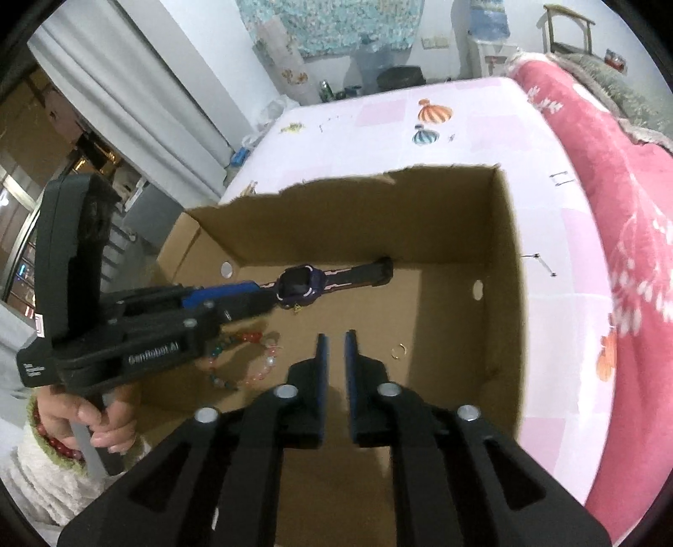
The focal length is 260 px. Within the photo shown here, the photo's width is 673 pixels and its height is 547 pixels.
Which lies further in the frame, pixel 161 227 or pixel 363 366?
pixel 161 227

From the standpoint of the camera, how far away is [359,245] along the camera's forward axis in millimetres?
232

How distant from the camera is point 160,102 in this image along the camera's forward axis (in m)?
1.021

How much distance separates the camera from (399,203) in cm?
17.3

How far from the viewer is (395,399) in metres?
0.074

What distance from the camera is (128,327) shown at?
9.1 cm

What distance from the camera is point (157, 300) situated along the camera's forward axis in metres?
0.151

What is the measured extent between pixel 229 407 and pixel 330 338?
137 mm

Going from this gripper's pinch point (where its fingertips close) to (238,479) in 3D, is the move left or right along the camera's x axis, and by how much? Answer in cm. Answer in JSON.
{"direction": "left", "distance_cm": 2.3}

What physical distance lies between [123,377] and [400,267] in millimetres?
228

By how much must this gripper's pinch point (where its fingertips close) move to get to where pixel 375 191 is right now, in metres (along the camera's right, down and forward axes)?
(0.028, -0.096, 0.040)

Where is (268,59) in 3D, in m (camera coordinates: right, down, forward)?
(-0.466, -1.543, 1.296)

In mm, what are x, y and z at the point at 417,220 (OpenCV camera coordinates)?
(62, -43, 183)

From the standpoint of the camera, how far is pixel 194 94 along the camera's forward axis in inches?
46.33

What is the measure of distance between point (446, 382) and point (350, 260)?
14.6 cm

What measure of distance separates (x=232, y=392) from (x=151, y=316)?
168 millimetres

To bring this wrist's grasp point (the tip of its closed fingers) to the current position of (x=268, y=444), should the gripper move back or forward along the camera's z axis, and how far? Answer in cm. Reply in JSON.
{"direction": "back", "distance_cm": 7.4}

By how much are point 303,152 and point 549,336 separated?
43.8 cm

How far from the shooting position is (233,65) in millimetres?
1135

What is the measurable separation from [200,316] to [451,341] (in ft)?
0.597

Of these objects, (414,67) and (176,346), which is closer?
(176,346)

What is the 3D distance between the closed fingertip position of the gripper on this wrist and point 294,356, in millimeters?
122

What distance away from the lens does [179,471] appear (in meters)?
0.047

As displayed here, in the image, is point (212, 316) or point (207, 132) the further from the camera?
point (207, 132)

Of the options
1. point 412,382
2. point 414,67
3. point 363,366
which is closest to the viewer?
point 363,366

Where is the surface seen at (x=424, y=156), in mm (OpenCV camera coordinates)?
(121, -163, 305)

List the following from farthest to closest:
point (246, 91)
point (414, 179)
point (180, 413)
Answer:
point (246, 91) → point (180, 413) → point (414, 179)
